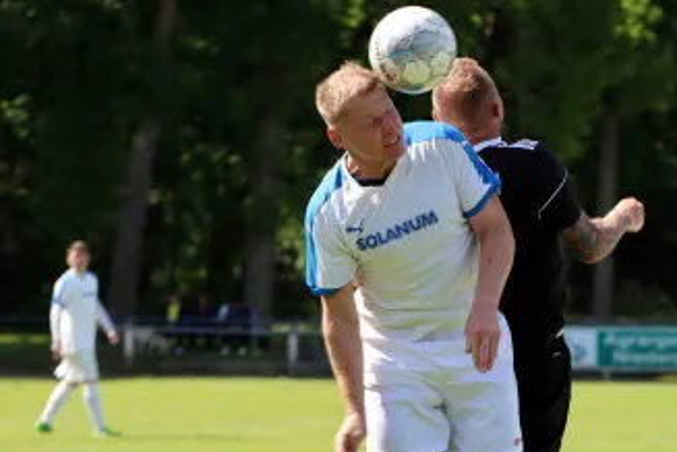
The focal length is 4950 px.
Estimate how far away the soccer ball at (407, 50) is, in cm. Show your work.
Opposite edges: (368, 50), (457, 50)
Actual size ≈ 29.4 cm
Size in pixels = 457 - 368 = 89 px
Distance from the camera = focal length * actual size / size in pixels = 4950 * 29.4 / 89 = 1635.2 cm
